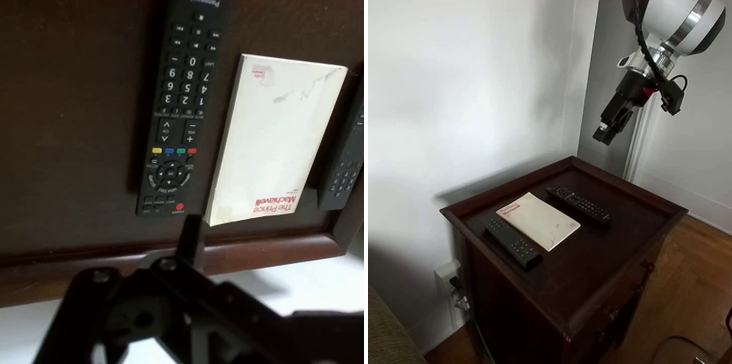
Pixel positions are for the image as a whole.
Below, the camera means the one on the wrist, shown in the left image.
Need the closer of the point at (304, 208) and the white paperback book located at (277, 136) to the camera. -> the white paperback book located at (277, 136)
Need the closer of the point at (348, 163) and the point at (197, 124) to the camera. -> the point at (197, 124)
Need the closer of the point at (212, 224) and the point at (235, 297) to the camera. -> the point at (235, 297)
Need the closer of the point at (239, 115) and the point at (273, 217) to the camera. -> the point at (239, 115)
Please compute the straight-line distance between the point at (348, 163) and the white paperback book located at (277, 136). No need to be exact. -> 104 mm
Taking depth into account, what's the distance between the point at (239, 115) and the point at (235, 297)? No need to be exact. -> 275 mm
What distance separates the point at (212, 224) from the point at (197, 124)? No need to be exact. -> 137 mm
